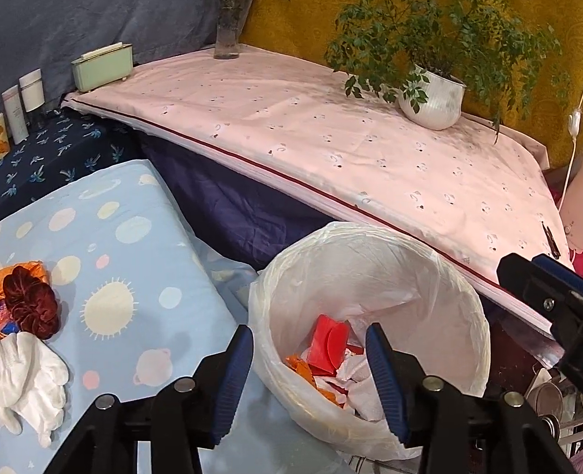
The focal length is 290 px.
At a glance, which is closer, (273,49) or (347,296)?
(347,296)

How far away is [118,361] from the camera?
20.3cm

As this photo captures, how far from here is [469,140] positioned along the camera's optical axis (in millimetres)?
596

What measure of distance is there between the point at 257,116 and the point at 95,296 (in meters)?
0.39

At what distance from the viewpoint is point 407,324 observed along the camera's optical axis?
0.37 meters

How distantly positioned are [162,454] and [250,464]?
0.544 feet

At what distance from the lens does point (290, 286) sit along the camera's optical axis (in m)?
0.31

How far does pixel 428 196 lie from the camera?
1.204 ft

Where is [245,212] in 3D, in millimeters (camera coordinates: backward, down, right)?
(-702, -61, -114)

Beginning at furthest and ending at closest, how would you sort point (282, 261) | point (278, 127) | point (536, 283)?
point (278, 127) > point (282, 261) > point (536, 283)

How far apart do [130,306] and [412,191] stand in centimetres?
37.5

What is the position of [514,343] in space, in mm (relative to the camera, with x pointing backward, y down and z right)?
(-369, 187, 401)

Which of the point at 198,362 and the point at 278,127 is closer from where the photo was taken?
the point at 198,362

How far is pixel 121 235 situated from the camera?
0.997 feet

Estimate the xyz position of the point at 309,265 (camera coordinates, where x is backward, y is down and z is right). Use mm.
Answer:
(-324, 33, 20)

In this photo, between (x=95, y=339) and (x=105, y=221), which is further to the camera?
(x=105, y=221)

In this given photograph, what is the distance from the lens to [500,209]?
0.40 m

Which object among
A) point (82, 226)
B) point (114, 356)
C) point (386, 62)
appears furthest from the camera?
point (386, 62)

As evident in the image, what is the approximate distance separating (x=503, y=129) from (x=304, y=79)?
2.029ft

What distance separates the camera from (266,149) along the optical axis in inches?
15.19

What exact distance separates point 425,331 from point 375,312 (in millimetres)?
90

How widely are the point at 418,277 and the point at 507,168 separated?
467 millimetres

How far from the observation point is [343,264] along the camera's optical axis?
1.169 ft
